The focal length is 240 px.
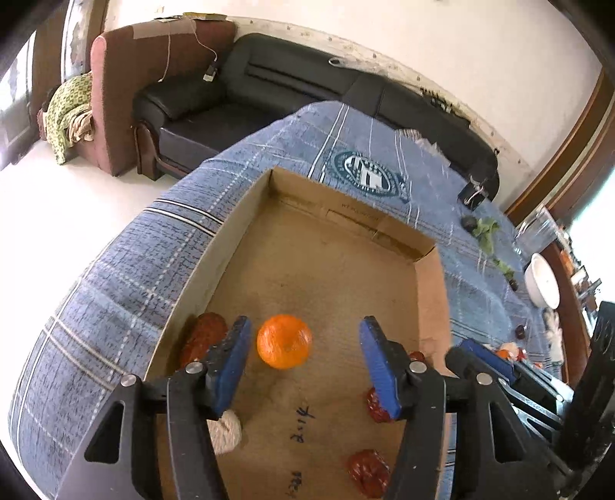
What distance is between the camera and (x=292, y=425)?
129 mm

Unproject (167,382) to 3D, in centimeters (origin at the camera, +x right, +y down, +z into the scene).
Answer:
(-5.5, 4.9, 7.2)

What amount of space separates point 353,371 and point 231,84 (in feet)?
4.95

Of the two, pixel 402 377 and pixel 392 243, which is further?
pixel 392 243

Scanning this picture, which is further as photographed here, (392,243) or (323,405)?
(392,243)

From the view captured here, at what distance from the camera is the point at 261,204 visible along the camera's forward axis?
0.736 ft

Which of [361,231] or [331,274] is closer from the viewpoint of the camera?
[331,274]

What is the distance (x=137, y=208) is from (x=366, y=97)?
4.412 feet

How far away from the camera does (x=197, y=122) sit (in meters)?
0.92

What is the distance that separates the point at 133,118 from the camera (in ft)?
2.79

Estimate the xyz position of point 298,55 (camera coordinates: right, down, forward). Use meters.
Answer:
(-0.046, -1.121, 0.951)

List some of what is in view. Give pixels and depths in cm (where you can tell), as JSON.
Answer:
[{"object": "black sofa", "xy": [268, 92], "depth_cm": 106.9}, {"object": "shallow cardboard box", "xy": [430, 292], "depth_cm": 22.1}, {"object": "white bowl", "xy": [543, 280]}, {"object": "orange", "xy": [284, 340], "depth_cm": 13.6}]

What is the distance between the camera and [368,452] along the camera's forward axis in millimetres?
122

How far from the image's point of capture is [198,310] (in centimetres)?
14.6

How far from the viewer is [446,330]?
0.592 feet

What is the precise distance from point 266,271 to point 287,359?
0.08 meters

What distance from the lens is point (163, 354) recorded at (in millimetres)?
108

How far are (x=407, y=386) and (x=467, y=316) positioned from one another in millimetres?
258
